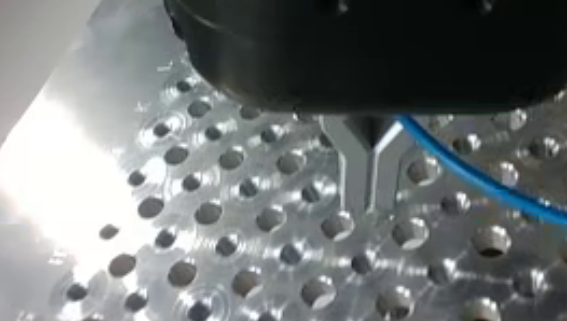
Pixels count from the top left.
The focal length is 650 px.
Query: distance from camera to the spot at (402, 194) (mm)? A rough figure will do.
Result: 175
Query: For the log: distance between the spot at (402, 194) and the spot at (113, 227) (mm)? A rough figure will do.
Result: 87
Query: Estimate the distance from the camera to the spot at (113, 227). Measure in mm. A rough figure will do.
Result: 200
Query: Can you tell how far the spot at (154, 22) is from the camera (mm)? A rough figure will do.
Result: 260
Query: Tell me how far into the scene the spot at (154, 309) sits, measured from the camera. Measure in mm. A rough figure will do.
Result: 178
